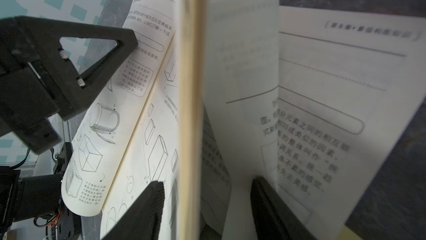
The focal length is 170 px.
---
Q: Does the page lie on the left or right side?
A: left
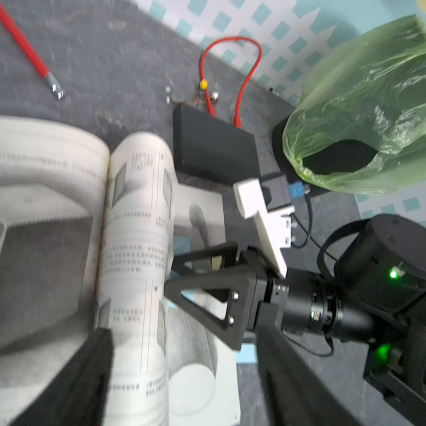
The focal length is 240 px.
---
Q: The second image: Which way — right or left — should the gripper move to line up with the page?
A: left
